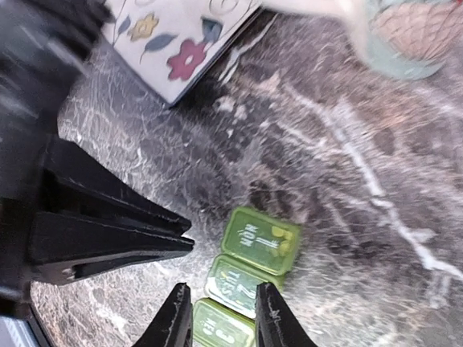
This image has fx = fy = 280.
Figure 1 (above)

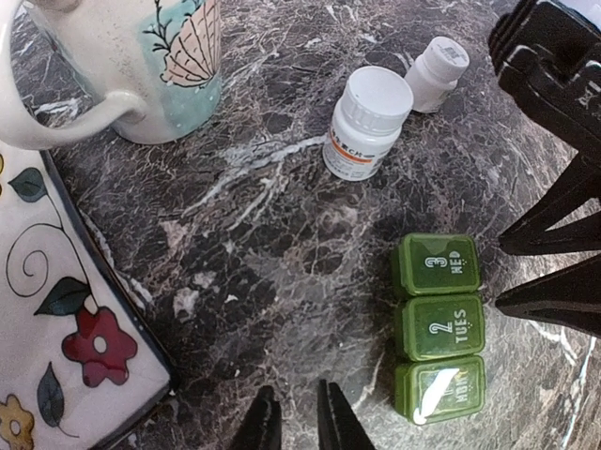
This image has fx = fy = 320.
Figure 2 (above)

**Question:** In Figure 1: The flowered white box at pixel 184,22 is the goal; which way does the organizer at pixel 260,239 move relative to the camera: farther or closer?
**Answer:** Farther.

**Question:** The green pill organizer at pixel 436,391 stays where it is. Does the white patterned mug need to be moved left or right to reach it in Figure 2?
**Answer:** Right.

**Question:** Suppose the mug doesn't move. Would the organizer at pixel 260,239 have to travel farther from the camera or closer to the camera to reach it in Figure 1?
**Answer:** Closer.

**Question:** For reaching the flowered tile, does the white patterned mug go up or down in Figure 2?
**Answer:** Down.

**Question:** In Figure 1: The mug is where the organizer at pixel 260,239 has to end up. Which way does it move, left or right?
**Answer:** Right.

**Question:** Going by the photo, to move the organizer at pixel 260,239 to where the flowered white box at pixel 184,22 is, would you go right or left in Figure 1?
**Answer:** Left.

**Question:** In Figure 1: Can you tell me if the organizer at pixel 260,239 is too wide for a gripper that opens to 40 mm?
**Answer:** No.

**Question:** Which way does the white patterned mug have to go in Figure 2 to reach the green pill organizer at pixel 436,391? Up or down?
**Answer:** Down.

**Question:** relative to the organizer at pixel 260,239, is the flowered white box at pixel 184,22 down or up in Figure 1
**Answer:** Up.

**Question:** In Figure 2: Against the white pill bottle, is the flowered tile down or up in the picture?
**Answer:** Down.

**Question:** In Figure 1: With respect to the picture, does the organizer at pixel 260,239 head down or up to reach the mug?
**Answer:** Up.

